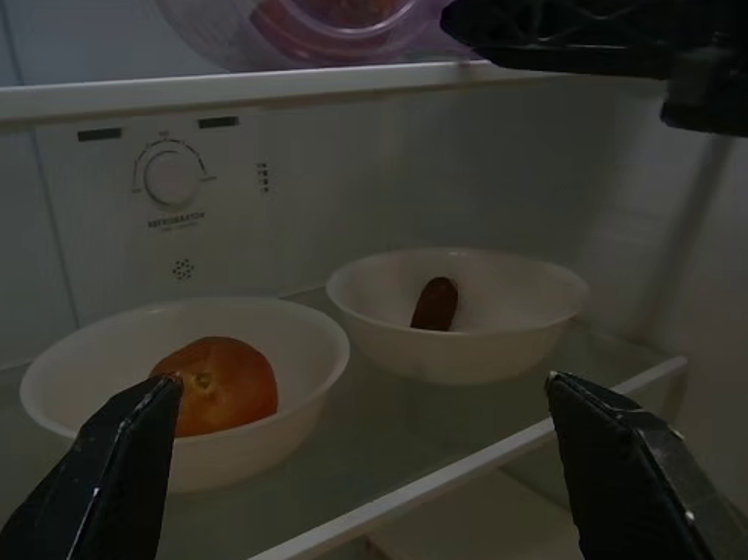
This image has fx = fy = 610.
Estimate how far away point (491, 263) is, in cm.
43.6
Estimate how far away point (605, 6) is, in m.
0.17
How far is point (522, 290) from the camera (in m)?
0.41
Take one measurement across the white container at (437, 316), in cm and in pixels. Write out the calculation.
True span ≈ 12.9 cm
Edges: (343, 316), (573, 316)
Apparent span = 573 - 343 = 230 px
